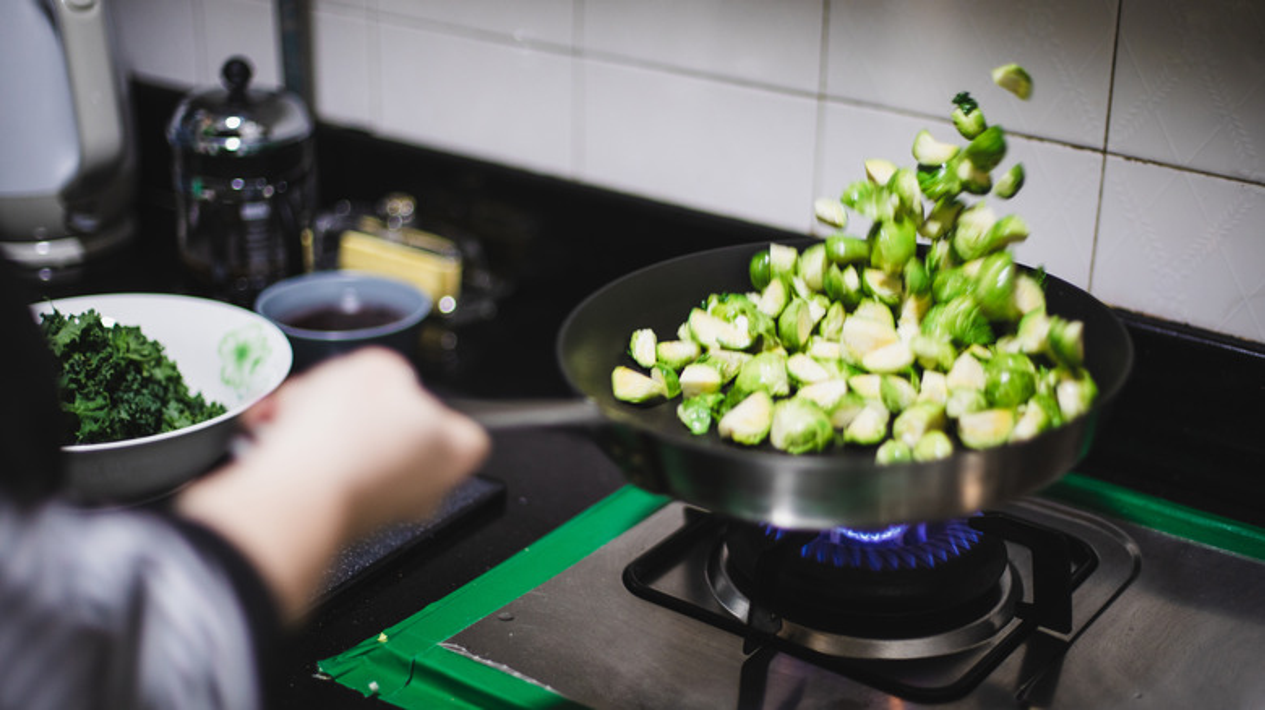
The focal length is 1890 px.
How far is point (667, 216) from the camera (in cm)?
135.7
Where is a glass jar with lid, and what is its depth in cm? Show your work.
Location: (242, 183)
Opposite edges: (242, 57), (242, 303)
Size in the image = 303 − 57 = 246 px
True size ≈ 18.1 cm
Distance = focal length × true size ÷ size in the image = 1890 × 18.1 ÷ 246 = 139.1 cm
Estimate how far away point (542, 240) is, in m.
1.44
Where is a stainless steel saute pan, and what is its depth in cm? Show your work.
Location: (766, 466)
Opposite edges: (454, 402), (1082, 451)
Size in the image = √((1082 − 454)² + (451 − 402)²) = 630 px
True size ≈ 29.8 cm
Distance = focal length × true size ÷ size in the image = 1890 × 29.8 ÷ 630 = 89.4 cm
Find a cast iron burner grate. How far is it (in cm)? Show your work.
Location: (844, 657)
Opposite edges: (626, 585), (1071, 608)
Size in the image = √((1071 − 626)² + (608 − 585)²) = 446 px
True size ≈ 24.1 cm
Distance = focal length × true size ÷ size in the image = 1890 × 24.1 ÷ 446 = 102.1 cm
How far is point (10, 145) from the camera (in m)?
1.42
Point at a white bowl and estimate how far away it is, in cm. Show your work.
Location: (206, 368)
Opposite edges: (96, 501), (235, 307)
Size in the image = √((235 − 96)² + (501 − 307)²) = 239 px
True size ≈ 15.3 cm
Distance = focal length × true size ÷ size in the image = 1890 × 15.3 ÷ 239 = 121.0 cm
